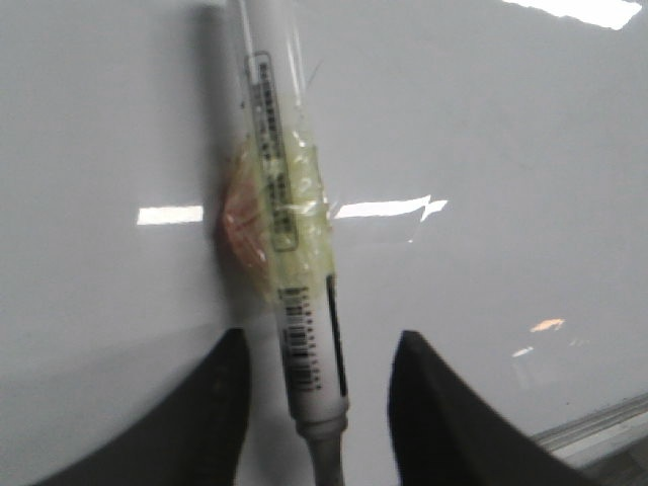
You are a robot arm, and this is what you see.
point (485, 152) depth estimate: 184 millimetres
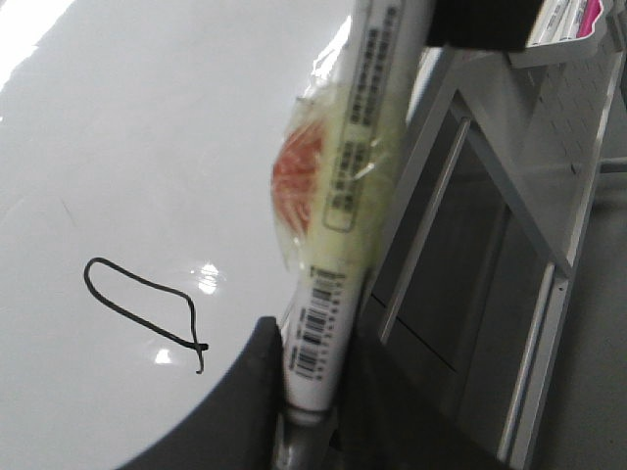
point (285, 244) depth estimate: 100 millimetres
